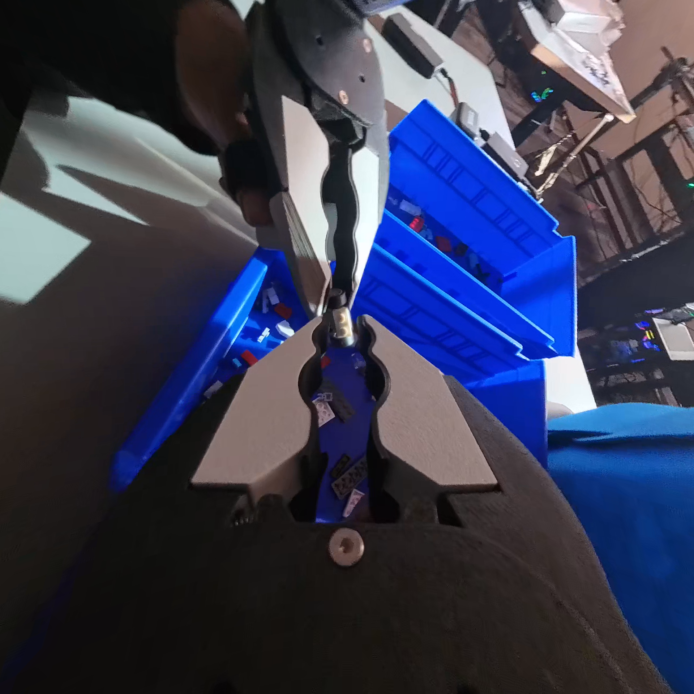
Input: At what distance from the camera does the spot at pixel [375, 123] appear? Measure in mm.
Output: 166 millimeters
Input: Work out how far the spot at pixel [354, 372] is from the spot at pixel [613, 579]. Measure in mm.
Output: 243 millimeters
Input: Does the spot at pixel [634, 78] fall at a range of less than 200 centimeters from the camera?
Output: No
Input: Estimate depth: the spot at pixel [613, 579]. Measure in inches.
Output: 7.7 inches
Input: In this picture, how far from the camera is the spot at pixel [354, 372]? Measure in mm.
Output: 308 millimeters
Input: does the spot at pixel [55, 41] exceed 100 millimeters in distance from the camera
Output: Yes
